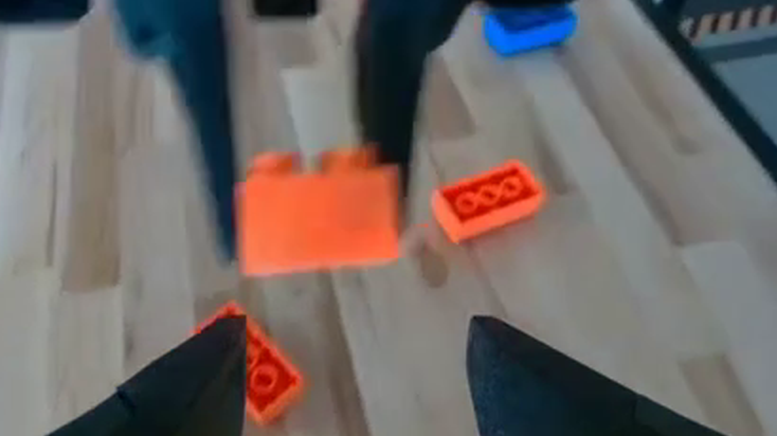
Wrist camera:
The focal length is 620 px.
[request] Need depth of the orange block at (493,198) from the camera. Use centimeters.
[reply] Around 39.8 centimeters.
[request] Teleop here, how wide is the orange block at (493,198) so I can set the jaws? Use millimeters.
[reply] About 37 millimeters, judging by the image.
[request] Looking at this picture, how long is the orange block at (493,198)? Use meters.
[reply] Looks like 0.071 meters.
